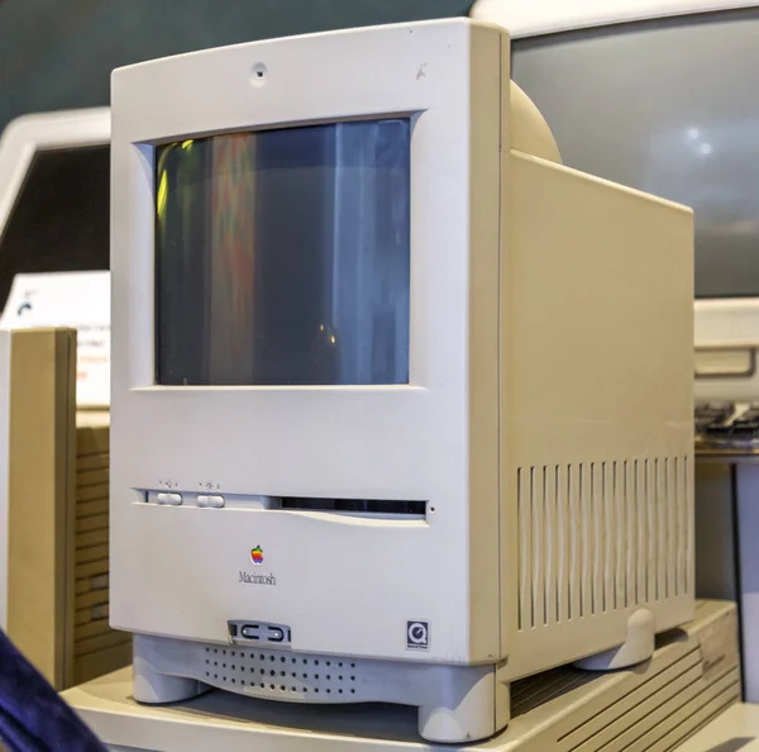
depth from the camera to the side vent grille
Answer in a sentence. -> Measured from the camera, the side vent grille is 92.1 centimetres away.
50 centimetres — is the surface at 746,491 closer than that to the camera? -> No
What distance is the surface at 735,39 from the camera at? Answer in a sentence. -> The camera is separated from the surface at 735,39 by 119.3 centimetres.
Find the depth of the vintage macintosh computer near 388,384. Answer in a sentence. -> The camera is separated from the vintage macintosh computer near 388,384 by 83.7 centimetres.
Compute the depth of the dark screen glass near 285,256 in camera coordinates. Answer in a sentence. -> The dark screen glass near 285,256 appears at a camera distance of 86.7 centimetres.
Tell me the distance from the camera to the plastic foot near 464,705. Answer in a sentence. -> The camera is separated from the plastic foot near 464,705 by 82.0 centimetres.
